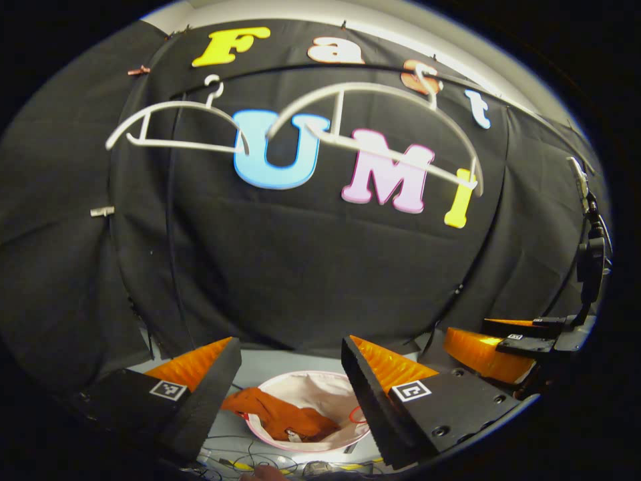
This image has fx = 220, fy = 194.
The thin dark pole near (169, 220) from point (221, 319), distance?
26.5 in

Which object, point (193, 204) or the thin dark pole near (169, 220), has more distance to the camera?
point (193, 204)

Please estimate how far point (166, 339) lies from point (441, 168).
63.4 in

please estimate depth for point (443, 311)
43.1 in

Of point (115, 273) and point (166, 339), which lies nearer to the camera?
point (115, 273)

What depth does the camera see point (221, 319) at?
34.9 in

For the log: distance between point (451, 190) and point (443, 311)?
32.5 in

From the camera, how far is point (441, 168)?
28.5 in

